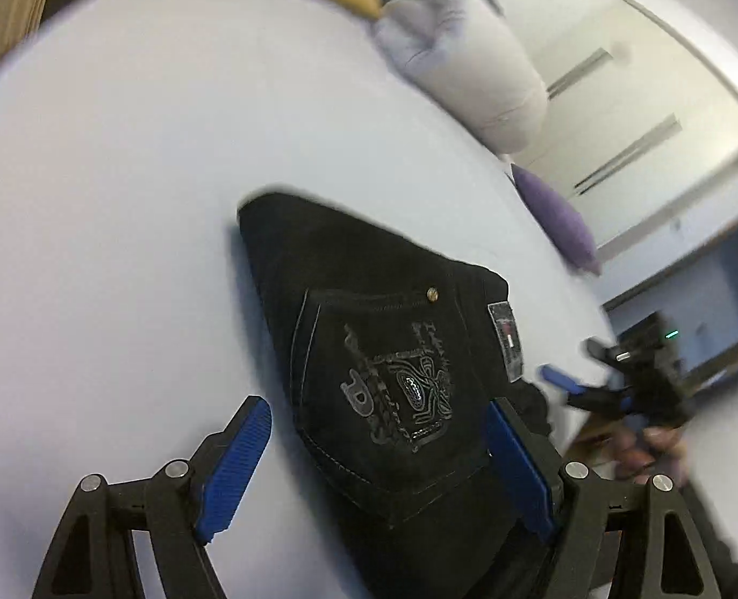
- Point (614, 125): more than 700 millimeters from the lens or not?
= yes
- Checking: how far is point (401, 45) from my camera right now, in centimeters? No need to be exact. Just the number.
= 102
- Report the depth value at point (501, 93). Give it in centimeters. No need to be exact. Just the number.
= 99
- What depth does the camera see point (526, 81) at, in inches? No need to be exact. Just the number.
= 39
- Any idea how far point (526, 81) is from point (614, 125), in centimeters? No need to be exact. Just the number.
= 139
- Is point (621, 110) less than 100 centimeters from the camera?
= no
